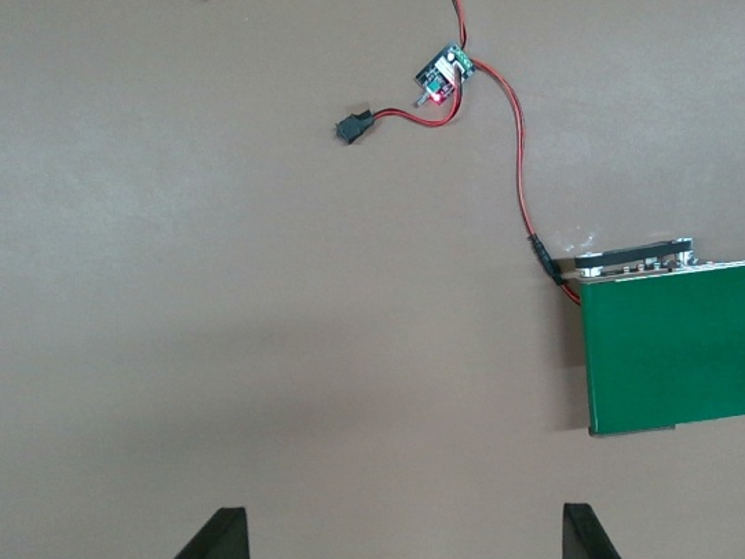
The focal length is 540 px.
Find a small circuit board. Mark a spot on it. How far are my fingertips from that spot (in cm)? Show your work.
Where the fingertips would meet: pixel (408, 517), depth ≈ 16.4 cm
Small circuit board: pixel (435, 79), depth ≈ 51.1 cm
Forward = object depth - fingertip depth = 51.1 - 16.4 = 34.7 cm
Right of the fingertips ≈ 0.4 cm
Down from the fingertips ≈ -29.0 cm
Total distance = sqrt(forward^2 + right^2 + down^2) = sqrt(34.7^2 + 0.4^2 + (-29.0)^2) = 45.2 cm
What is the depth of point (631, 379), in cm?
50.9
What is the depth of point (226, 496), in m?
0.599
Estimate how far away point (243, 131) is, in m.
0.525
